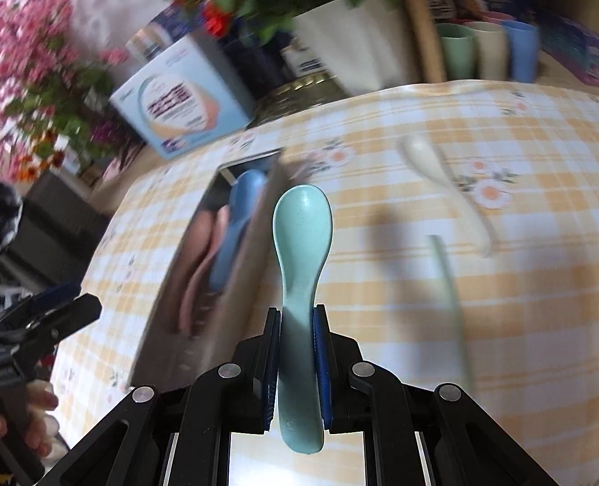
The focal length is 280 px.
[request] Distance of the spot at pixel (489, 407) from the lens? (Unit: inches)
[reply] 4.9 inches.
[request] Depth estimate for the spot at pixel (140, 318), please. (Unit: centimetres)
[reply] 30.4 centimetres.
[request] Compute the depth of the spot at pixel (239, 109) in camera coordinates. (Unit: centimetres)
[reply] 51.0 centimetres.
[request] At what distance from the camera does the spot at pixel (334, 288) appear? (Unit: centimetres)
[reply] 22.4 centimetres.
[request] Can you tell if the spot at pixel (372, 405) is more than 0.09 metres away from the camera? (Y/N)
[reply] N.
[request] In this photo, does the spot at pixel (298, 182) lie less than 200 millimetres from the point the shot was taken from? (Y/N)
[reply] N.
